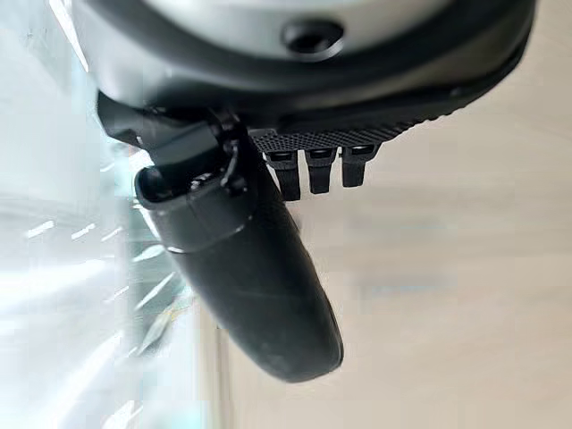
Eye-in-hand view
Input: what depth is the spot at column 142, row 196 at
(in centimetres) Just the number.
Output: 5.6
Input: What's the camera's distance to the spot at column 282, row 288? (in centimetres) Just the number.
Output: 6.6
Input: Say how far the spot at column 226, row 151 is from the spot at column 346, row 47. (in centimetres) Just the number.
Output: 2.9
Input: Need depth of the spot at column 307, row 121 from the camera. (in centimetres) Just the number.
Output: 6.0
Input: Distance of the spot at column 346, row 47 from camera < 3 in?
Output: Yes.
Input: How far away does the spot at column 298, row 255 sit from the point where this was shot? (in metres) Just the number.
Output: 0.068
